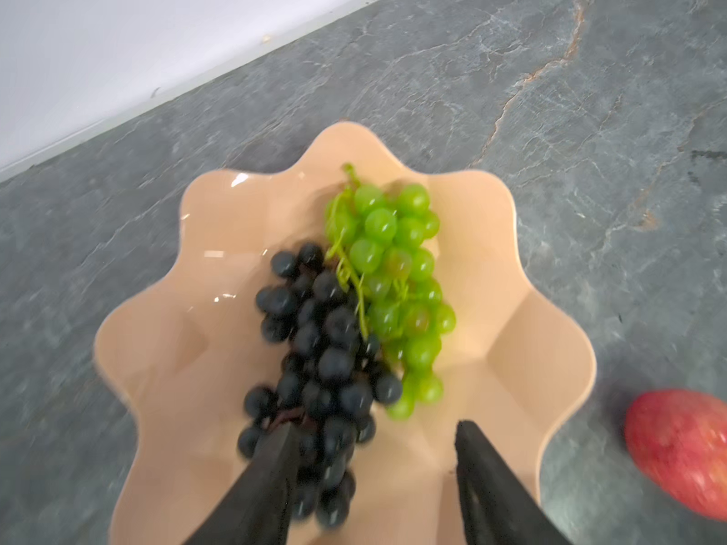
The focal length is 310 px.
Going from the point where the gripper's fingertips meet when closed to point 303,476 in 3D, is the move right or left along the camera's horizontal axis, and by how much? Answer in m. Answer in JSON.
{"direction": "left", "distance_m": 0.029}

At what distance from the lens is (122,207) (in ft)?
0.889

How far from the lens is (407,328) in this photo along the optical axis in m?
0.181

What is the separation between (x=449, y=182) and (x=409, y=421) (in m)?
0.144

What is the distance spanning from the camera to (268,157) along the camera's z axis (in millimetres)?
271

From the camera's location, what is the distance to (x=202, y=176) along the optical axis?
188 millimetres

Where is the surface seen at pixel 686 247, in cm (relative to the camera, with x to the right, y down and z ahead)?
(24.0, -1.8, 22.3)

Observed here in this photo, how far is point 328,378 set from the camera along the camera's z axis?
6.14 inches

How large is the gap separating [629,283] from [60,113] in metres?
0.507

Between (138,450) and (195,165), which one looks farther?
(195,165)

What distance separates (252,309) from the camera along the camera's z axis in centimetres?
21.8

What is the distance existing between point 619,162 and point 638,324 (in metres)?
0.122

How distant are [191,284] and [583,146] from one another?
31.6 cm

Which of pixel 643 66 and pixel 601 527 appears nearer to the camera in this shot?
pixel 601 527

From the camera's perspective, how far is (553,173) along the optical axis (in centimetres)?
24.6

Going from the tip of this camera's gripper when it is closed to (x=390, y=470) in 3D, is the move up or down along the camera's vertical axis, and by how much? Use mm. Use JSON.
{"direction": "down", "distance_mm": 62}

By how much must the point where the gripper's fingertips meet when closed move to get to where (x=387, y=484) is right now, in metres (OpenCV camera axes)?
(0.014, 0.067, 0.087)

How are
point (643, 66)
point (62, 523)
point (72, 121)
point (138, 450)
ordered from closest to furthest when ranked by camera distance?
point (138, 450)
point (62, 523)
point (643, 66)
point (72, 121)

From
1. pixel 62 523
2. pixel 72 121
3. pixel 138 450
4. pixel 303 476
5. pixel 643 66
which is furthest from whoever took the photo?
pixel 72 121

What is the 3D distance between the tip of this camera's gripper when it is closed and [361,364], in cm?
8.4

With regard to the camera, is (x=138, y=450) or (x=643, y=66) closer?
(x=138, y=450)

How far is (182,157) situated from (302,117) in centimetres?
11.4

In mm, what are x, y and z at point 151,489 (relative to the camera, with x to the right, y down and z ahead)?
(-107, 103, 159)

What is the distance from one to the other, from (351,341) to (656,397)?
0.178m

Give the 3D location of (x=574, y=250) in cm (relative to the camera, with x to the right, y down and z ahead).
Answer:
(16.0, -1.6, 22.9)

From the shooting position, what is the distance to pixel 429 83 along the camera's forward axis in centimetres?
27.8

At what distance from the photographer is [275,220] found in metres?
0.214
